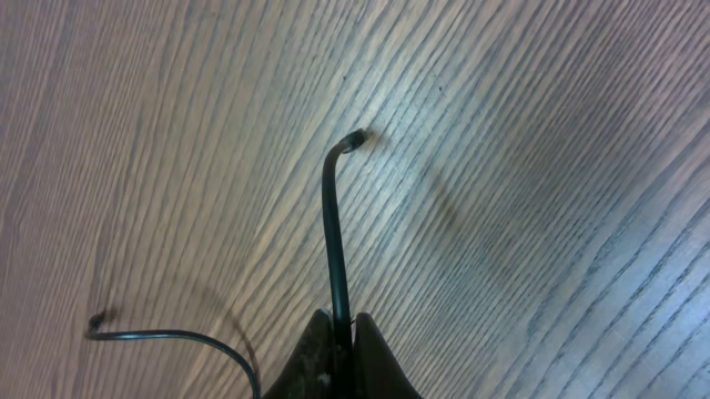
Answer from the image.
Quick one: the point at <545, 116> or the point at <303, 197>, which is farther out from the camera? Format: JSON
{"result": "point at <303, 197>"}
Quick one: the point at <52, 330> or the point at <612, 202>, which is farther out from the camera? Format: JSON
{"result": "point at <52, 330>"}
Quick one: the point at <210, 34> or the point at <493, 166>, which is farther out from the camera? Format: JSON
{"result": "point at <210, 34>"}
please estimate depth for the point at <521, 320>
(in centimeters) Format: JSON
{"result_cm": 19.6}
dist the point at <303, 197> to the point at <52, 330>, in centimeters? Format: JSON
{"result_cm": 28.0}
